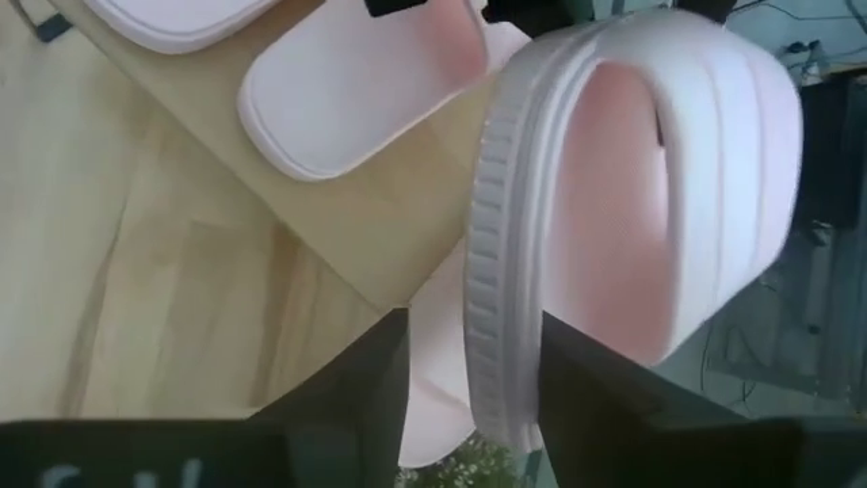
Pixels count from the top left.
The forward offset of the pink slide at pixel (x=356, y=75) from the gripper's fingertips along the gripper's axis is 17.0 centimeters.
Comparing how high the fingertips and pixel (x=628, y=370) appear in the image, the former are higher.
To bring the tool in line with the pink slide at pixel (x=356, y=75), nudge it left.
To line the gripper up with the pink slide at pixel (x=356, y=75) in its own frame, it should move 5.2 centimeters left and 5.9 centimeters up.
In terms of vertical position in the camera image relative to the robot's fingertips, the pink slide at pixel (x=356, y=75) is further up.
